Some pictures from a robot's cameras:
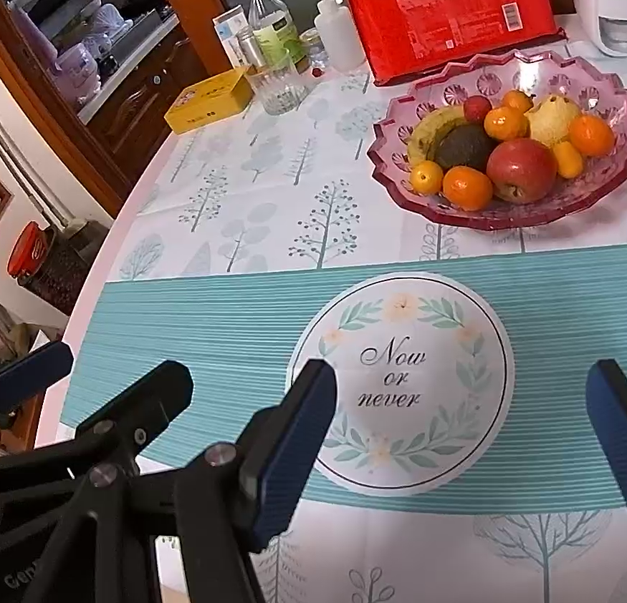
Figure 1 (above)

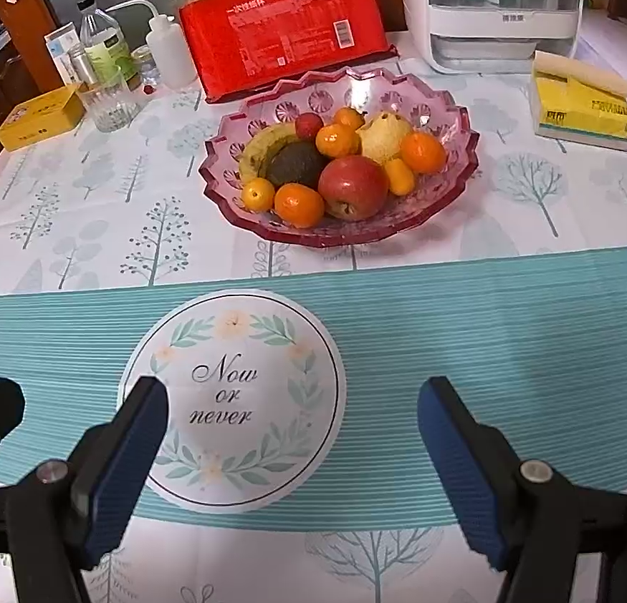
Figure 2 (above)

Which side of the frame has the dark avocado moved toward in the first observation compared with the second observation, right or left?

Right

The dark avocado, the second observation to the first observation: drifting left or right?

Right

